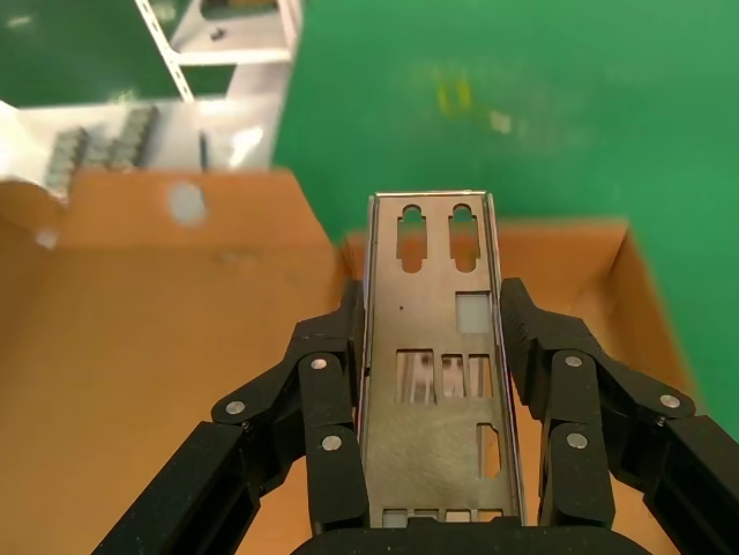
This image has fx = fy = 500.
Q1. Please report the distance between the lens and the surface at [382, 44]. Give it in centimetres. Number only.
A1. 55.8

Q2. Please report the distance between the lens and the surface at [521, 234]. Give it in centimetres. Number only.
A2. 34.0

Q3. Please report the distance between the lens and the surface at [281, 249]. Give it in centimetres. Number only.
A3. 40.4

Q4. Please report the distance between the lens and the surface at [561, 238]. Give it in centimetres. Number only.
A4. 34.0

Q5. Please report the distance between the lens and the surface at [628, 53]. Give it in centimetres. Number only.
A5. 51.2

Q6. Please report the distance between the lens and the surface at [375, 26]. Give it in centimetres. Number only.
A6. 57.8

